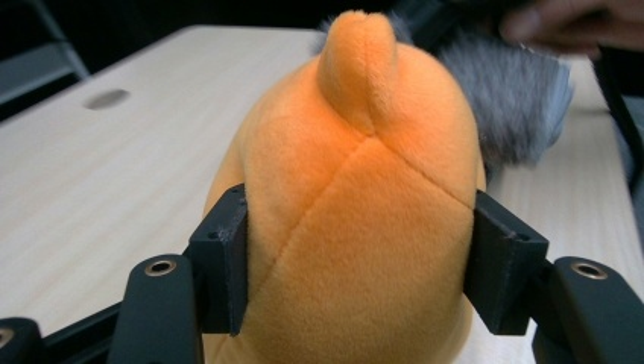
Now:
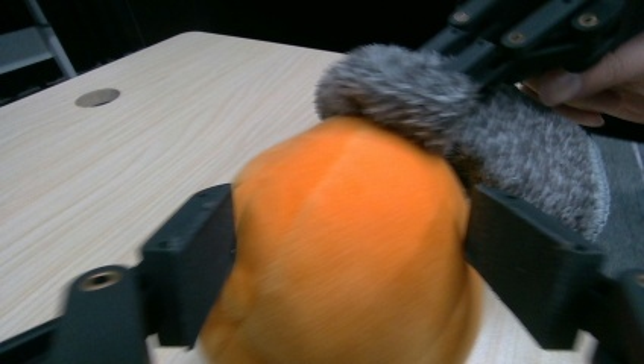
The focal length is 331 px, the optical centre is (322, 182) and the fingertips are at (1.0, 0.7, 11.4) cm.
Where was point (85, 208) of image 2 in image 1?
[98, 206]
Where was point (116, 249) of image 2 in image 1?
[128, 243]
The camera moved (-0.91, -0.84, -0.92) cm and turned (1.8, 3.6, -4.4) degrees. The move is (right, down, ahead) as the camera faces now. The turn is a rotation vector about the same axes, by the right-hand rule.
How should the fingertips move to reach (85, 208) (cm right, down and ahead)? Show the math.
Match in image 1: (98, 206)
Lens distortion: small
With the camera's turn undone = (98, 206) rotated by (-1.8, -3.6, 4.4) degrees = (64, 199)
Shift in x = 64 − 85 = -21 px
Pixels from centre = 64 − 322 = -258 px
Depth = (focal length × move right − pixels from centre × move ahead) ÷ shift = (331 × (-0.91) − (-258) × (-0.92)) ÷ (-21) = (-301.21 − 237.36) ÷ (-21) = -538.57 ÷ (-21) = 25.6 cm
Right of the camera ≈ -18.5 cm
Down from the camera ≈ 2.1 cm
Offset = (right, down, depth) − fingertips = (-18.5, 2.1, 25.6) − (1.0, 0.7, 11.4) = (-19.5, 1.4, 14.2) cm
Between the fingers? no
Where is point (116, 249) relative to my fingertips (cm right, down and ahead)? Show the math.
Match in image 1: (128, 243)
Lens distortion: small
With the camera's turn undone = (128, 243) rotated by (-1.8, -3.6, 4.4) degrees = (93, 240)
Shift in x = 93 − 116 = -23 px
Pixels from centre = 93 − 322 = -229 px
Depth = (focal length × move right − pixels from centre × move ahead) ÷ shift = (331 × (-0.91) − (-229) × (-0.92)) ÷ (-23) = (-301.21 − 210.68) ÷ (-23) = -511.89 ÷ (-23) = 22.3 cm
Right of the camera = (x − centre x) × depth ÷ focal length = (116 − 322) × 22.3 ÷ 331 = -13.9 cm
Down from the camera = (y − centre y) × depth ÷ focal length = (249 − 182) × 22.3 ÷ 331 = 4.5 cm
Offset = (right, down, depth) − fingertips = (-13.9, 4.5, 22.3) − (1.0, 0.7, 11.4) = (-14.9, 3.8, 10.9) cm
Between the fingers? no
